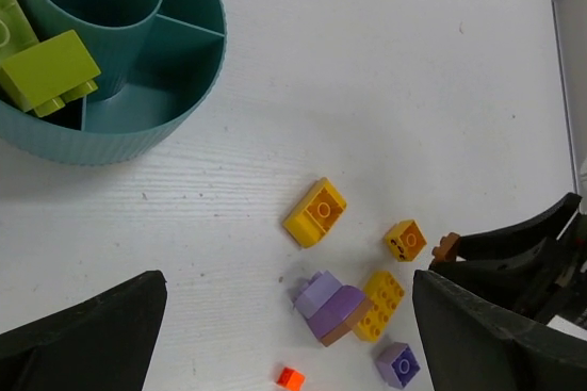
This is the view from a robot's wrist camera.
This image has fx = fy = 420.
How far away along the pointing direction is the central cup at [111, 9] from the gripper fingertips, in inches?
6.6 in more.
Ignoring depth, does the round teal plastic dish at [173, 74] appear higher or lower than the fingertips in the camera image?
In the camera image, the round teal plastic dish at [173, 74] appears higher than the fingertips.
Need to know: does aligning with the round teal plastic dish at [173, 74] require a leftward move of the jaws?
yes
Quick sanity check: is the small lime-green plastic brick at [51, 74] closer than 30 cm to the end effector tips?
yes
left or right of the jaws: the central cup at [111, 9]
Hmm, left.
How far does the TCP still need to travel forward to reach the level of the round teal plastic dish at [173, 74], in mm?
183 mm in the pointing direction.
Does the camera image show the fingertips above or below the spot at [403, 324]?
The fingertips appear above the spot at [403, 324] in the camera image.
